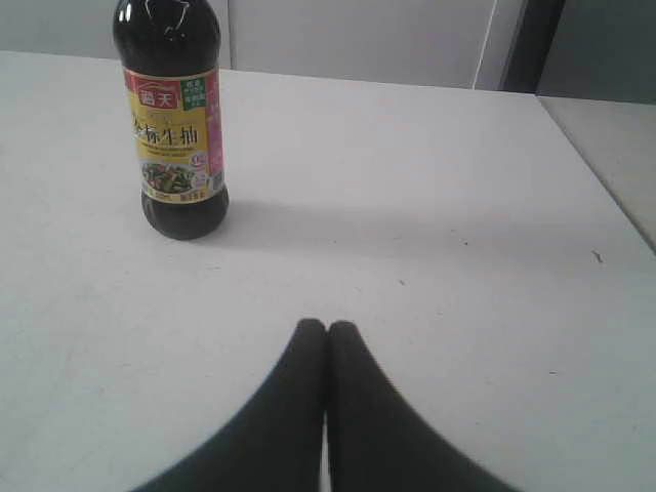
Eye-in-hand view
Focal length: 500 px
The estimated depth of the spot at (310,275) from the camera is 372 mm.
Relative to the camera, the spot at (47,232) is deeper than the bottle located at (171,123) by 67 mm.
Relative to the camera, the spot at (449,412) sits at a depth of 286 mm.
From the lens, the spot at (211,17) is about 320 mm away.
